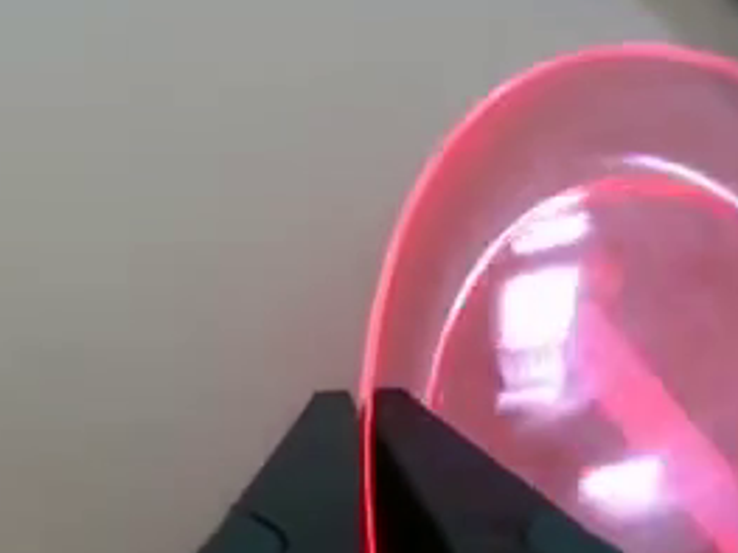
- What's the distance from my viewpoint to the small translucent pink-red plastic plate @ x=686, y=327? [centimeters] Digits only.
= 18.4
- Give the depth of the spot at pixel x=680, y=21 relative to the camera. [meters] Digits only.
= 0.244
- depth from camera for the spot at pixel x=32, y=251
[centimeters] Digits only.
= 15.9
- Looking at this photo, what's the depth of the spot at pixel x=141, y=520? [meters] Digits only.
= 0.146
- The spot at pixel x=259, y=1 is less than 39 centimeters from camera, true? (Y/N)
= Y
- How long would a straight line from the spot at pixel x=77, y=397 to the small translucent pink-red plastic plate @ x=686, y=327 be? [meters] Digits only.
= 0.116
